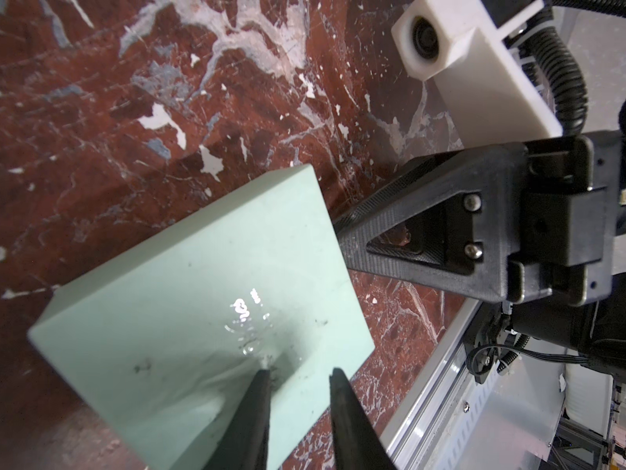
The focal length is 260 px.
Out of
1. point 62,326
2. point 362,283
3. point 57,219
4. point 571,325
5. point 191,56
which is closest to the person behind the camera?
point 62,326

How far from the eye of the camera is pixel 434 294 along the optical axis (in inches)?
9.43

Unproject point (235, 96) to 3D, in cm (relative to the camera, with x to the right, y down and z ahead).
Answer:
(-3.5, -5.8, 11.5)

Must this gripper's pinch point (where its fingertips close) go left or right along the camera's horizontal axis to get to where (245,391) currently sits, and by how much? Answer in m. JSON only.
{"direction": "left", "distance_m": 0.019}

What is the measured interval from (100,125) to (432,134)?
218 mm

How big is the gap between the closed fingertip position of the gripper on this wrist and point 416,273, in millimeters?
72

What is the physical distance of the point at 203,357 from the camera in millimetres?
82

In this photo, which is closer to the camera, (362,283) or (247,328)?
(247,328)

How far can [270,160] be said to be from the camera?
0.422 feet

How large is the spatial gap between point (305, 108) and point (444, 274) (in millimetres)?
104

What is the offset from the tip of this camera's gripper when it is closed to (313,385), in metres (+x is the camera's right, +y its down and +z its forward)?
(0.005, 0.008, 0.015)

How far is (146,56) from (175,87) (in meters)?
0.012

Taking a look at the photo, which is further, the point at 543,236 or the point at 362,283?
the point at 362,283

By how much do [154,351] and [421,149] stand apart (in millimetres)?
209

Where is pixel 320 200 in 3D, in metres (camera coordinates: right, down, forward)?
(0.003, -0.013, 0.105)

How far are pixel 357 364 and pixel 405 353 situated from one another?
0.112 metres

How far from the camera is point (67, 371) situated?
63 mm

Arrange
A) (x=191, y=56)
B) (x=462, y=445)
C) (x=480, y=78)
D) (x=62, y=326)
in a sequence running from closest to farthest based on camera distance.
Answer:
(x=62, y=326)
(x=191, y=56)
(x=480, y=78)
(x=462, y=445)

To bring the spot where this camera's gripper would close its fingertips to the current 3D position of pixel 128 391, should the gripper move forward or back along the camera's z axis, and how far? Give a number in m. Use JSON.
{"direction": "back", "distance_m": 0.024}

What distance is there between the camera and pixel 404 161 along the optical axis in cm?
19.7

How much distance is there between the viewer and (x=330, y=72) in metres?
0.148

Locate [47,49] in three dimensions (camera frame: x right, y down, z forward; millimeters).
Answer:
(-83, -54, 77)

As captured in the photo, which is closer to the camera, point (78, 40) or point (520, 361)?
point (78, 40)

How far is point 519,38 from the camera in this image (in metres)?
0.137

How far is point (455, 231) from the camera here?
0.130 meters

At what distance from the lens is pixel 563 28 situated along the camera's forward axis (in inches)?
16.04

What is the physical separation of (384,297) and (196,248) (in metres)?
0.151
